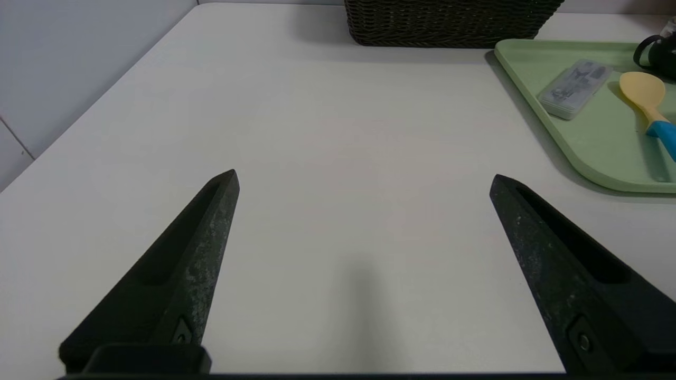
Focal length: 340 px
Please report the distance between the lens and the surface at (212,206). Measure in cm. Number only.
10.1

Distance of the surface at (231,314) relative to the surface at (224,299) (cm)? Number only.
1.0

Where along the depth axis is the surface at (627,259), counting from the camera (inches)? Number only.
8.3

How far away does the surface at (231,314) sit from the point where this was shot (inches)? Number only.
7.2

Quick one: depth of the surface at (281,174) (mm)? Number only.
262

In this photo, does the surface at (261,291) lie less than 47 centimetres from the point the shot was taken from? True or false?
true

